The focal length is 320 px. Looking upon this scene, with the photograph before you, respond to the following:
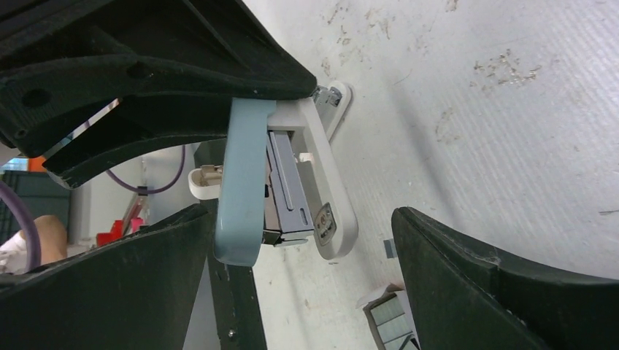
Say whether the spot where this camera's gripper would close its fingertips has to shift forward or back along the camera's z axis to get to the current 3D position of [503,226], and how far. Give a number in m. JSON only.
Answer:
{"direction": "forward", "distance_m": 0.038}

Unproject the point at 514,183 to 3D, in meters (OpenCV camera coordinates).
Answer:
(0.121, 0.005, 0.184)

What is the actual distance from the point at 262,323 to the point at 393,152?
0.273 m

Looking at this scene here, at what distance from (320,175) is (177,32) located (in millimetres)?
88

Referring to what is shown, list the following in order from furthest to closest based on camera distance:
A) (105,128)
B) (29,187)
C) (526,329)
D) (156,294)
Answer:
(29,187)
(105,128)
(156,294)
(526,329)

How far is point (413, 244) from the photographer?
0.398 ft

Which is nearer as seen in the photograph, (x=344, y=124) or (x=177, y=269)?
(x=177, y=269)

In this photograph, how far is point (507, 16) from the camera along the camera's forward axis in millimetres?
192

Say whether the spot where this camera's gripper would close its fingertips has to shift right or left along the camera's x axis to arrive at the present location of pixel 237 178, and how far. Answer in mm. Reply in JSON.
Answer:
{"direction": "left", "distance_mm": 24}

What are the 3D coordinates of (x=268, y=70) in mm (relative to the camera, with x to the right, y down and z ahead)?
(-18, -49, 150)

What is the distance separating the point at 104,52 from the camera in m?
0.111

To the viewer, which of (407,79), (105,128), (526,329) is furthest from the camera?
(407,79)

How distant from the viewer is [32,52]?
0.321ft

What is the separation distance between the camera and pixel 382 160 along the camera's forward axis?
26.2 centimetres

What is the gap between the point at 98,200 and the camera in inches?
84.30

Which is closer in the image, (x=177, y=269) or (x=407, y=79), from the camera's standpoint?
(x=177, y=269)

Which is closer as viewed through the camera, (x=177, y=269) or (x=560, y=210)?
(x=177, y=269)

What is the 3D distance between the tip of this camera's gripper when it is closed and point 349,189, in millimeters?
145

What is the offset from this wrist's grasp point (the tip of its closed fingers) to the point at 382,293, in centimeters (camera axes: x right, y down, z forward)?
(5.8, 6.9, 8.1)

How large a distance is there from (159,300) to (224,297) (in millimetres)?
408

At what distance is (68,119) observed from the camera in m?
0.139

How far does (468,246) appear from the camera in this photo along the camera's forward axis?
0.093 meters

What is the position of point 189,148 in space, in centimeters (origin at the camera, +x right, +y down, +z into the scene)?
(-23.8, -5.3, 63.9)

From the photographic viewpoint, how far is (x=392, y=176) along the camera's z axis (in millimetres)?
253

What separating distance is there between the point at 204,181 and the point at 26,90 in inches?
7.39

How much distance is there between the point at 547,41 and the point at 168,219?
0.707 feet
